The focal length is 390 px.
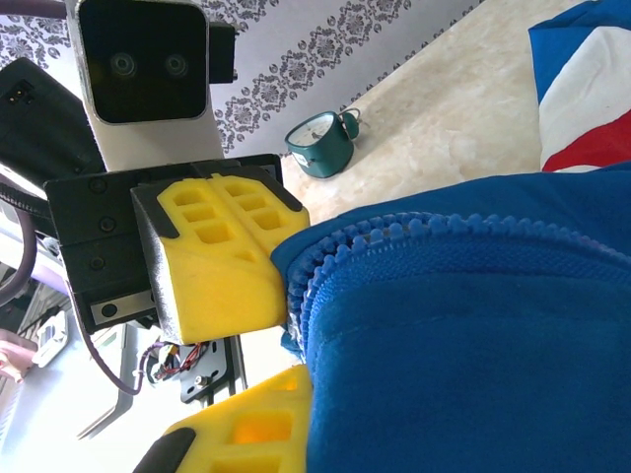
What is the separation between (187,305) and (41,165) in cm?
13.4

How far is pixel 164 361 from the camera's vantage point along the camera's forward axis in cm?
47.8

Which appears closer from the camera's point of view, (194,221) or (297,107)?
(194,221)

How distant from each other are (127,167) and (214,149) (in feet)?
0.120

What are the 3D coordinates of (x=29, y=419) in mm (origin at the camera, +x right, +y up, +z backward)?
(-445, -277, -595)

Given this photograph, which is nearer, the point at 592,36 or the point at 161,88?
the point at 161,88

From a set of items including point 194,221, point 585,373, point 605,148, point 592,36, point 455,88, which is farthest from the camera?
point 455,88

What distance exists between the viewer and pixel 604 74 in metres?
0.345

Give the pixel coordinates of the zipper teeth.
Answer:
(415,229)

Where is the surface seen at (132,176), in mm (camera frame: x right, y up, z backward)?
(-71, 25, -149)

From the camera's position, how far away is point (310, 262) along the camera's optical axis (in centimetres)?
9.5

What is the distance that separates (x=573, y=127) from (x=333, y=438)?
37.1cm

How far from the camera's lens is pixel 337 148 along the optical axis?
0.510m

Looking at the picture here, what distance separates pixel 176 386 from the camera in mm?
444

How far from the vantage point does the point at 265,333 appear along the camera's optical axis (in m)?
0.424

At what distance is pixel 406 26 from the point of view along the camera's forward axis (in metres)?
0.654

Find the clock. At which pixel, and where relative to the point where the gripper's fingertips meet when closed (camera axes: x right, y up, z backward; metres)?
[322,140], offset (0.009, 0.163, -0.400)

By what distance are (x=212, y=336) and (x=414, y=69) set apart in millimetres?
574

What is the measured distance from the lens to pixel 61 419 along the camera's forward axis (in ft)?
1.779
